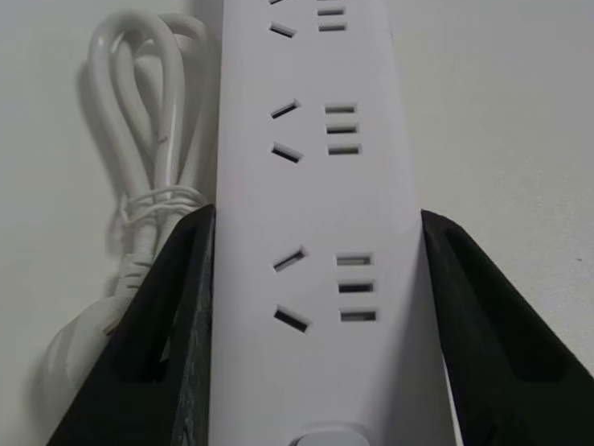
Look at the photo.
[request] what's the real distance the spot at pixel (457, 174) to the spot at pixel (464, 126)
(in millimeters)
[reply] 17 mm
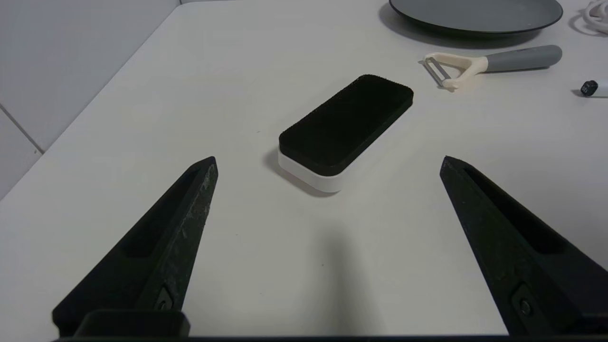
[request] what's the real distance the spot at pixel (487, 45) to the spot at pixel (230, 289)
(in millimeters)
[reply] 411 mm
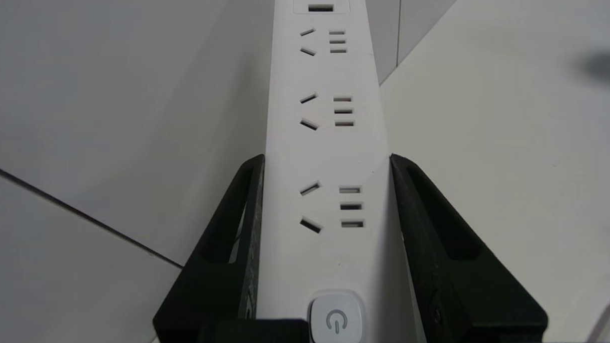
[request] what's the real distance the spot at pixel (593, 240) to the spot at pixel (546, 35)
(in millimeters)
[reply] 305 mm
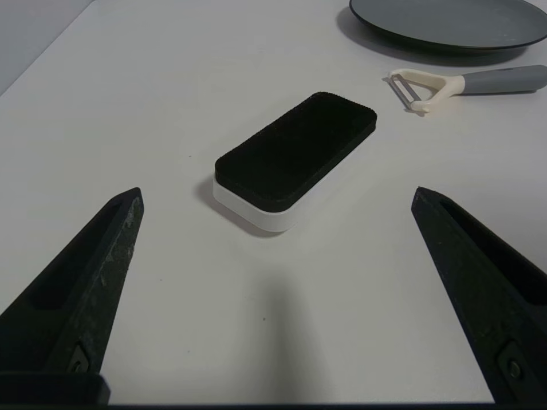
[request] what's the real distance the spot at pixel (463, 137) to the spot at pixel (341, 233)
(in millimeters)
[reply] 153 mm
